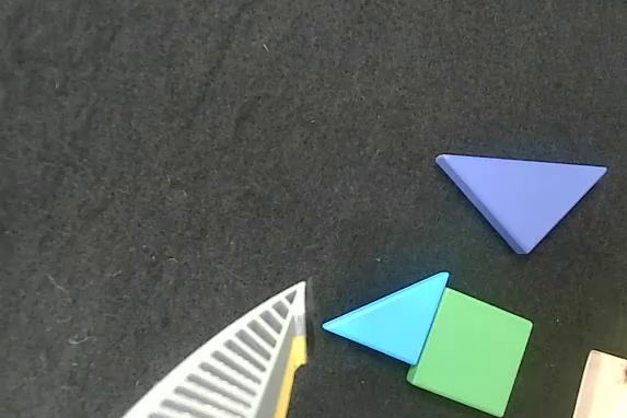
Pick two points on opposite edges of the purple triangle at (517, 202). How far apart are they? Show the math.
Real size: about 3.3 cm
Opposite edges: (514, 250), (521, 160)
Size in pixels = sqrt((521 - 514)^2 + (250 - 160)^2) = 90 px
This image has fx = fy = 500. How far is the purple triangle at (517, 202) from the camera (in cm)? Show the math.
Depth = focal length * real size / size in pixels = 500 * 3.3 / 90 = 18.3 cm
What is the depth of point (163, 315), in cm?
16.3
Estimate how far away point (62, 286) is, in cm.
15.9
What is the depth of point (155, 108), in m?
0.17
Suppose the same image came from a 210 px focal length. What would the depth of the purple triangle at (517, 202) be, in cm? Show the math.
Depth = focal length * real size / size in pixels = 210 * 3.3 / 90 = 7.7 cm
